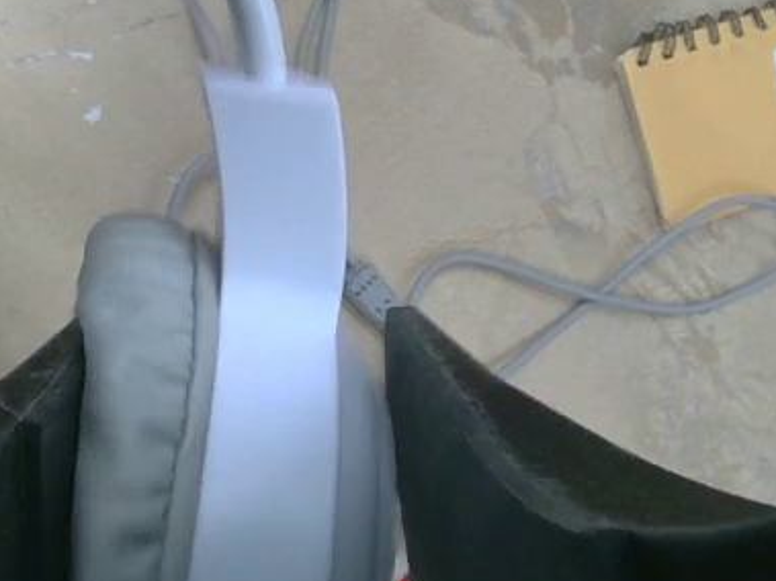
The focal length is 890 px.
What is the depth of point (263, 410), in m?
0.12
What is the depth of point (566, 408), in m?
0.36
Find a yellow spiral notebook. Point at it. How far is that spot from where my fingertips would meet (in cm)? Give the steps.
Where the fingertips would meet: pixel (250, 324), depth ≈ 15.0 cm
Yellow spiral notebook: pixel (729, 76), depth ≈ 37.8 cm
Forward = object depth - fingertip depth = 37.8 - 15.0 = 22.8 cm
Right of the fingertips ≈ 20.3 cm
Down from the fingertips ≈ -8.3 cm
Distance = sqrt(forward^2 + right^2 + down^2) = sqrt(22.8^2 + 20.3^2 + (-8.3)^2) = 31.6 cm
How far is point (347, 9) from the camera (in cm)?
34.8
